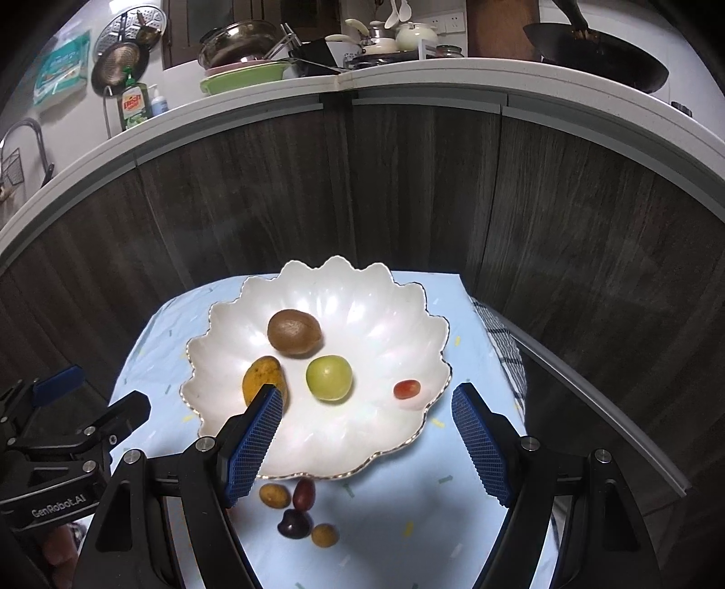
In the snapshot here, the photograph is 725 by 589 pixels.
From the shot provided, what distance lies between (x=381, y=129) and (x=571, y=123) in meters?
0.35

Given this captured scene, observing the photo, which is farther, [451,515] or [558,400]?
[558,400]

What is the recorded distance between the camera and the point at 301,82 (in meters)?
0.40

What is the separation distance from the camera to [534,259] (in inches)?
12.89

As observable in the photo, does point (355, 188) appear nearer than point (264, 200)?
No

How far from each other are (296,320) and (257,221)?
0.35m

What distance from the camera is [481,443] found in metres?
0.08

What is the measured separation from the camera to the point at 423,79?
0.29 metres

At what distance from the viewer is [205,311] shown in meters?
0.41

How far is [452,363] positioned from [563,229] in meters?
0.22

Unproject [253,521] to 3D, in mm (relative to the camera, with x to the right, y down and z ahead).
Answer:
(-106, 198, 192)

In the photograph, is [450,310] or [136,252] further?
[136,252]

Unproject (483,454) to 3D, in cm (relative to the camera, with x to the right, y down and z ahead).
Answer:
(3.9, 4.7, 7.8)

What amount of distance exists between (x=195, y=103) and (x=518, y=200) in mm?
537

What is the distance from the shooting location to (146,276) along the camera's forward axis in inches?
17.39

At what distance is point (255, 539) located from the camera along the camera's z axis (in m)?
0.18

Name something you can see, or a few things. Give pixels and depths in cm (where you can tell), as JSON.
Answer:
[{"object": "kiwi", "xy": [295, 334], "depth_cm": 30.4}, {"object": "green fruit", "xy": [329, 377], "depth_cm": 26.1}, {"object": "dark cherry", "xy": [295, 523], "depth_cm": 17.9}, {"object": "checked towel", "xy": [503, 345], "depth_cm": 32.8}, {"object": "small red tomato", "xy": [407, 388], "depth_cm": 26.4}, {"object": "yellow mango", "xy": [261, 378]}]

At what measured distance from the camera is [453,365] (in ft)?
1.02
